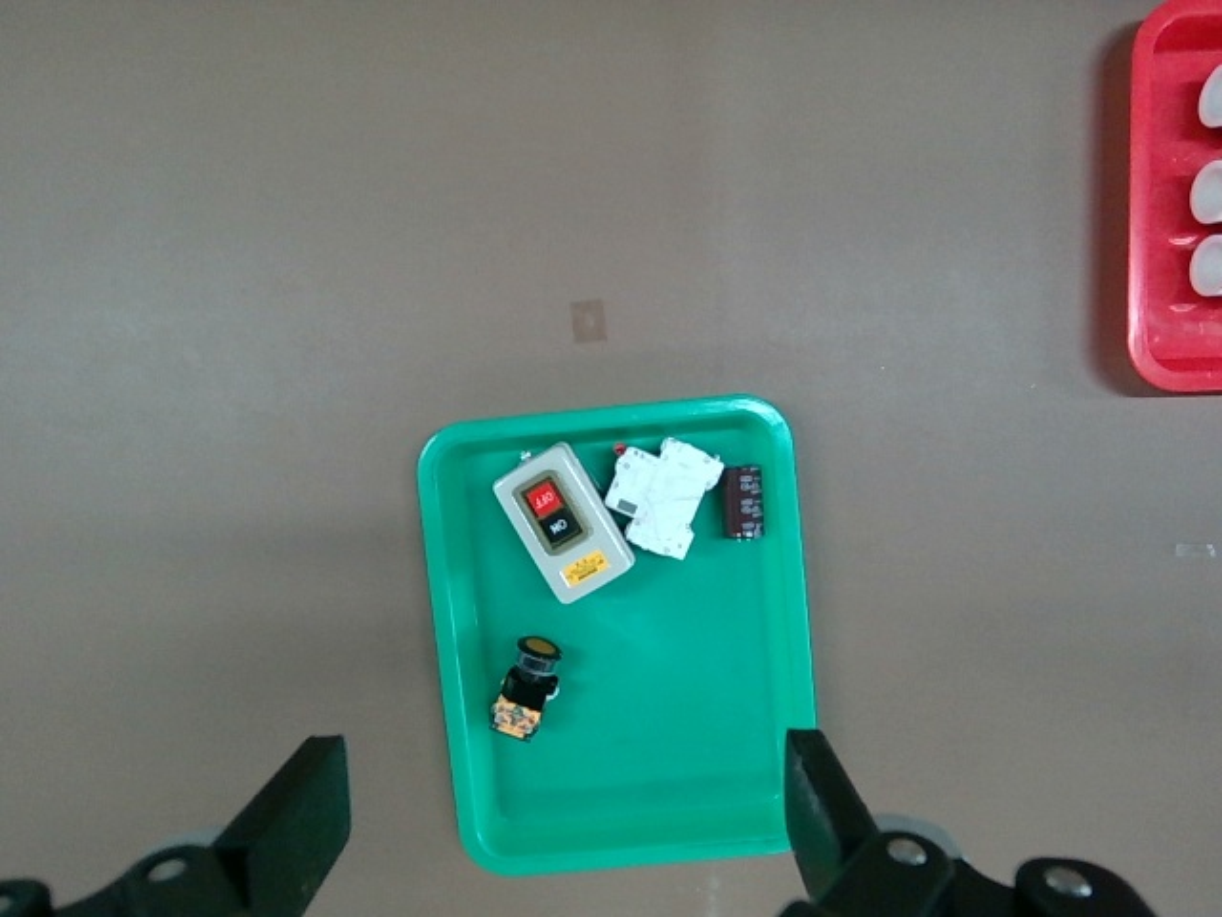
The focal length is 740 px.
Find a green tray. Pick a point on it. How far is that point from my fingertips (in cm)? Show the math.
Where the fingertips would meet: pixel (570, 746), depth: about 16.4 cm
Green tray: pixel (652, 765), depth: about 55.6 cm
Forward = object depth - fingertip depth = 55.6 - 16.4 = 39.2 cm
Right of the fingertips: about 3.7 cm
Down from the fingertips: about 16.2 cm
Straight-line distance = sqrt(forward^2 + right^2 + down^2) = sqrt(39.2^2 + 3.7^2 + 16.2^2) = 42.6 cm
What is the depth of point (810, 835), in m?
0.129
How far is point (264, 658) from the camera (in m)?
0.557
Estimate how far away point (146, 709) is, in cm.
56.2
